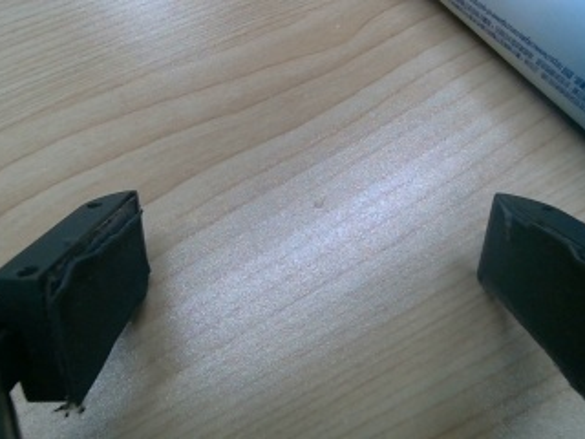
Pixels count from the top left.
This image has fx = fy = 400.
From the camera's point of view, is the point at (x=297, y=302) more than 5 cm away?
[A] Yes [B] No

[A]

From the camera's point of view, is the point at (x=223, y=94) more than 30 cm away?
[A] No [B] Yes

[A]

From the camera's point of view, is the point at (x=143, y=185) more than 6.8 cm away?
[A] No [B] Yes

[B]

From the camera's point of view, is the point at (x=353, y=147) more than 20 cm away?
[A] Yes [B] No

[B]

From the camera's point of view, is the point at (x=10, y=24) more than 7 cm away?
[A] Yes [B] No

[A]

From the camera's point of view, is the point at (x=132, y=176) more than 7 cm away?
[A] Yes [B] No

[A]

